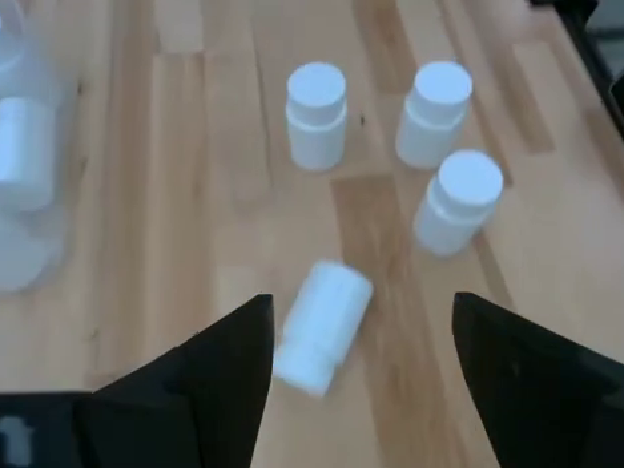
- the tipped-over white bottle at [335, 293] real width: 4 cm
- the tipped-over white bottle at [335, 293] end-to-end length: 7 cm
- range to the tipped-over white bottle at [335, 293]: 24 cm
